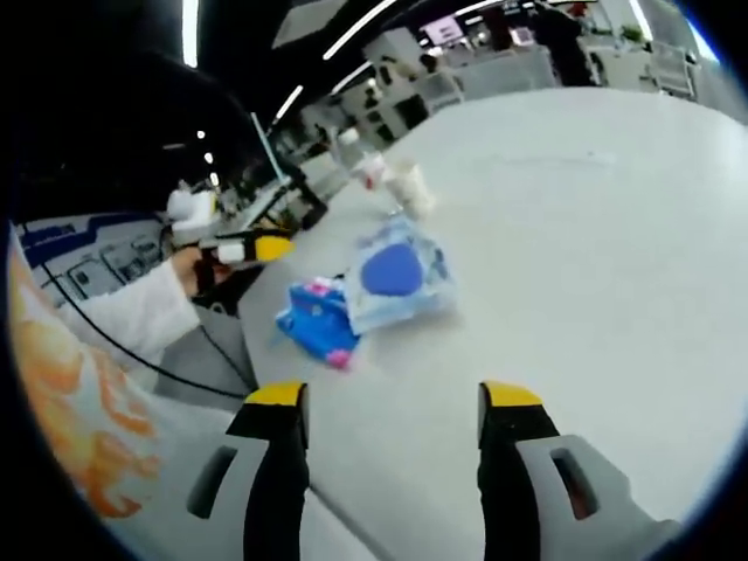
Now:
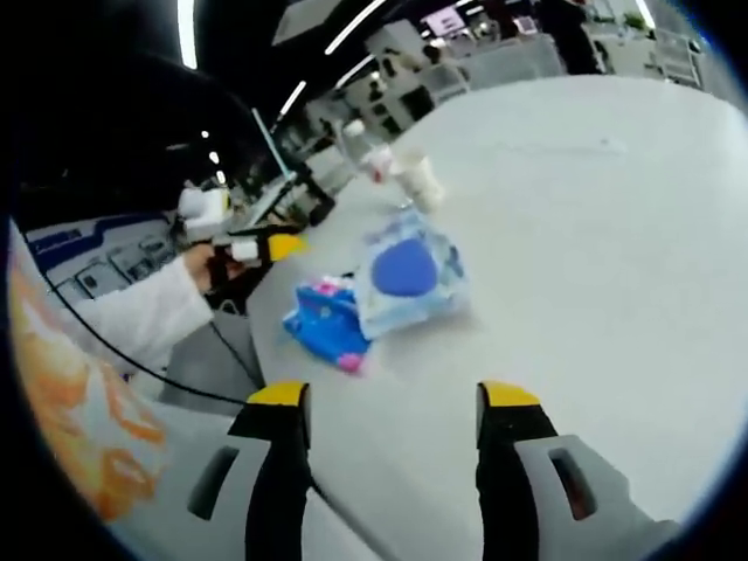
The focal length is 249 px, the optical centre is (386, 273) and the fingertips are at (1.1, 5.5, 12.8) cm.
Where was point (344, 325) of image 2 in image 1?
[335, 323]
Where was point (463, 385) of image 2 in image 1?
[449, 382]
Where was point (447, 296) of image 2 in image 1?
[431, 295]
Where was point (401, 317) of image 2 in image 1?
[388, 314]
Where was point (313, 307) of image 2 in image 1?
[305, 306]
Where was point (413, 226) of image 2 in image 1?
[402, 231]
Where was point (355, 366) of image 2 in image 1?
[344, 361]
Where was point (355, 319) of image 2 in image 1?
[346, 317]
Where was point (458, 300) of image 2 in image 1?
[443, 300]
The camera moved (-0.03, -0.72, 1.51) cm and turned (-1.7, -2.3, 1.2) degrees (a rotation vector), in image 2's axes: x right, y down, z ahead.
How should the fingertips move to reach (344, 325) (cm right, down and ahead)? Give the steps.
Same point in image 1: (335, 323)
Lens distortion: small
With the camera's turn undone = (335, 323) rotated by (1.7, 2.3, -1.2) degrees = (347, 316)
Parallax in y = 316 − 325 = -9 px, too small to triangulate
Depth ≈ 28.1 cm
Right of the camera ≈ -4.9 cm
Down from the camera ≈ 6.0 cm
From the fingertips = (right, down, depth) − fingertips = (-4.9, 6.0, 28.1) − (1.1, 5.5, 12.8) = (-6.0, 0.5, 15.3) cm
Between the fingers? no
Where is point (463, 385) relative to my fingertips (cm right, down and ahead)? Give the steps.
Same point in image 1: (449, 382)
Lens distortion: too large to triangulate
Depth ≈ 18.6 cm
Right of the camera ≈ 6.4 cm
Down from the camera ≈ 9.3 cm
From the fingertips = (right, down, depth) − fingertips = (6.4, 9.3, 18.6) − (1.1, 5.5, 12.8) = (5.3, 3.8, 5.8) cm
Between the fingers? no
